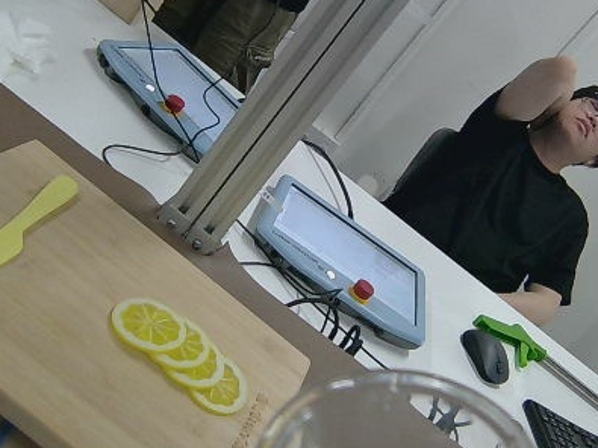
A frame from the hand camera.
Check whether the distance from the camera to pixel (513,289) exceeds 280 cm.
No
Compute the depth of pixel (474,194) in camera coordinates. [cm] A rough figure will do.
171 cm
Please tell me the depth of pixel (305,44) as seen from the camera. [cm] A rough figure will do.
60 cm
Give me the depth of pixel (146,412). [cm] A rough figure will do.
50 cm
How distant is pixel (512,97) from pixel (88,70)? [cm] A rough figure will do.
107 cm
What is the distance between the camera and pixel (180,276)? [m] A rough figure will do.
0.63 m
